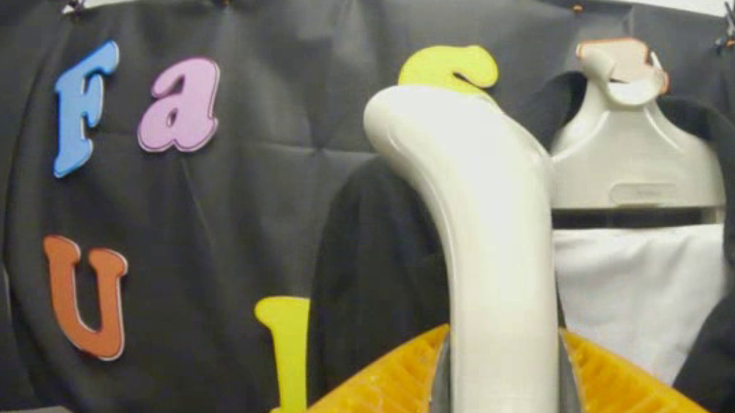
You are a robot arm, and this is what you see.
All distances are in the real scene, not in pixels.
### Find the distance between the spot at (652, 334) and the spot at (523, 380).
15 centimetres.

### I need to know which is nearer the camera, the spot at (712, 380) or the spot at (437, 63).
The spot at (712, 380).

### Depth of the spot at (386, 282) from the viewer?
25 centimetres.

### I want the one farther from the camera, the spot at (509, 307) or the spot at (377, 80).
The spot at (377, 80).

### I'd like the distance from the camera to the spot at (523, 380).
10 centimetres.

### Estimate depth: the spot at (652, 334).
20 centimetres.

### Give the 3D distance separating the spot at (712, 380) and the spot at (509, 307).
17 centimetres.

